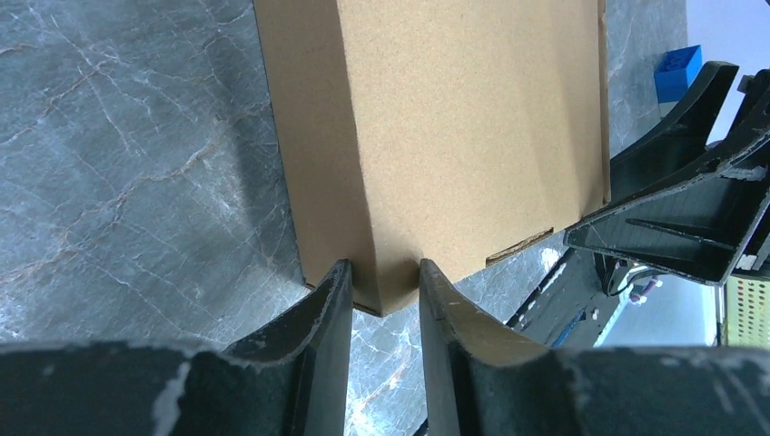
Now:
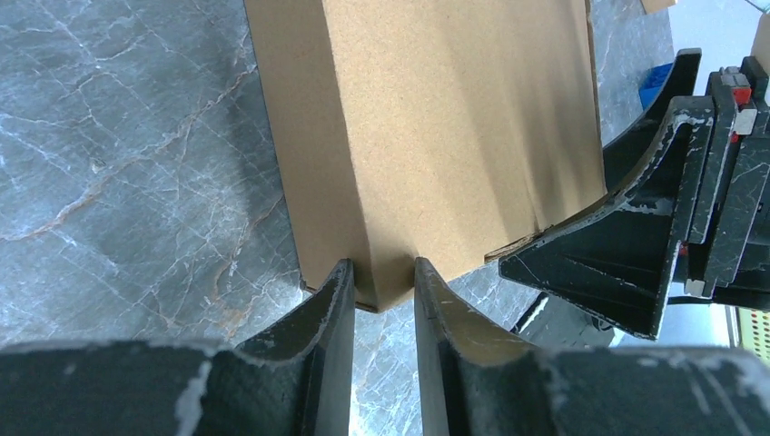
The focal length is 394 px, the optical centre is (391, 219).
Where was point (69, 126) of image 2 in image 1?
[196, 81]
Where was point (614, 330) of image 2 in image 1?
[621, 295]
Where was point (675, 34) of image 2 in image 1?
[689, 19]
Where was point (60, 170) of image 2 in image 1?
[188, 120]
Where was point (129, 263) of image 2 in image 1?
[238, 206]
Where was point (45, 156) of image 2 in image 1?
[178, 107]
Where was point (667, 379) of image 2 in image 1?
on the gripper
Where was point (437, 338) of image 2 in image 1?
on the gripper
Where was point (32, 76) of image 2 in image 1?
[170, 36]
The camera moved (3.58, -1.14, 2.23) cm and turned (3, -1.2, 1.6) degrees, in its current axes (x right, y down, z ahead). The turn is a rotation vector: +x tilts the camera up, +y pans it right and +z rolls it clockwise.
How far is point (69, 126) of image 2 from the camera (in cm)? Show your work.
In image 1: (196, 81)
Lens distortion: small
With the camera's turn undone = (196, 81) rotated by (-3, 1.2, -1.6) degrees = (206, 110)
Parallax in x = 206 - 69 = 137 px
Pixels from centre = 206 - 391 = -185 px
Depth = (focal length × move right - pixels from centre × move ahead) / parallax = (394 × 3.58 - (-185) × 2.23) / 137 = (1410.52 - (-412.55)) / 137 = 1823.07 / 137 = 13.3 cm
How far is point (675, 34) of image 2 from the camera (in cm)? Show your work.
In image 1: (689, 19)
Lens distortion: small
With the camera's turn undone = (689, 19) rotated by (-3, 1.2, -1.6) degrees = (689, 33)
Parallax in x = 689 - 675 = 14 px
Pixels from centre = 689 - 391 = 298 px
Depth = (focal length × move right - pixels from centre × move ahead) / parallax = (394 × 3.58 - 298 × 2.23) / 14 = (1410.52 - 664.54) / 14 = 745.98 / 14 = 53.3 cm
